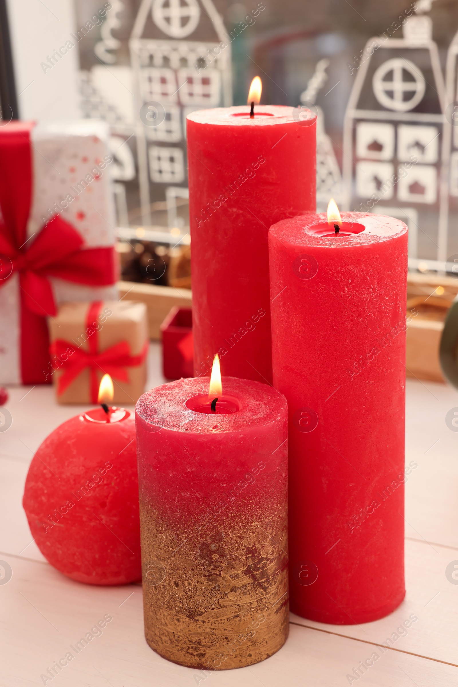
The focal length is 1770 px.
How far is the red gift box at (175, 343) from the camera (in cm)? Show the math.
Opposite edges: (176, 305), (178, 379)
Actual size ≈ 4.7 cm
Apparent size = √((178 − 176)² + (379 − 305)²) = 74 px
Distance from the camera = focal length × actual size / apparent size = 1770 × 4.7 / 74 = 112.4 cm
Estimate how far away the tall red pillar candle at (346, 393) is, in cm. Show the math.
Opposite edges: (341, 212), (341, 624)
Actual size ≈ 19.6 cm
Apparent size = 624 − 212 = 412 px
Distance from the camera = focal length × actual size / apparent size = 1770 × 19.6 / 412 = 84.2 cm
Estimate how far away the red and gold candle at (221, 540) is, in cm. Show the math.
Opposite edges: (207, 376), (210, 669)
Actual size ≈ 13.6 cm
Apparent size = √((210 − 207)² + (669 − 376)²) = 293 px
Distance from the camera = focal length × actual size / apparent size = 1770 × 13.6 / 293 = 82.2 cm
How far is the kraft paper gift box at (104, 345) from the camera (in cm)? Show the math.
Opposite edges: (95, 300), (95, 403)
Actual size ≈ 6.4 cm
Apparent size = 403 − 300 = 103 px
Distance from the camera = focal length × actual size / apparent size = 1770 × 6.4 / 103 = 110.0 cm
